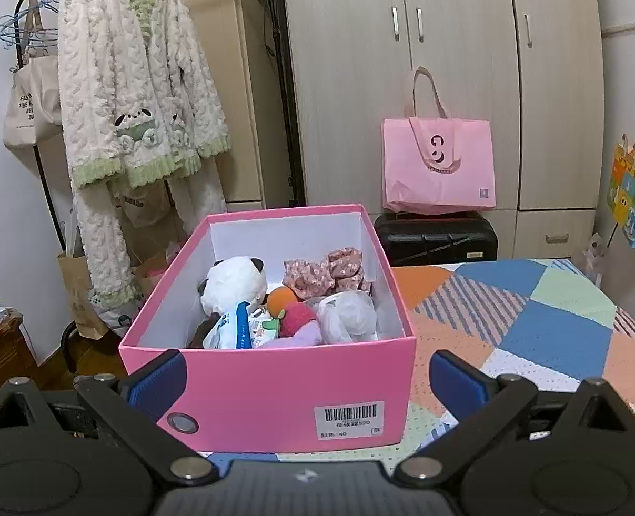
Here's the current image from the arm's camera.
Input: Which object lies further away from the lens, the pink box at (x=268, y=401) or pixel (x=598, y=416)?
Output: The pink box at (x=268, y=401).
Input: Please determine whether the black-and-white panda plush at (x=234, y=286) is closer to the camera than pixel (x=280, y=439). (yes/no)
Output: No.
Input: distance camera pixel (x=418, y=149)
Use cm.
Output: 104.2 centimeters.
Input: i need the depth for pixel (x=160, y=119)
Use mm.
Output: 929 millimeters.
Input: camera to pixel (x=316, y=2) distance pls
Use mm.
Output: 969 millimeters.
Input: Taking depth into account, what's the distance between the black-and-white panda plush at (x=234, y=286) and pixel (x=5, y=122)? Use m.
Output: 1.249 meters.
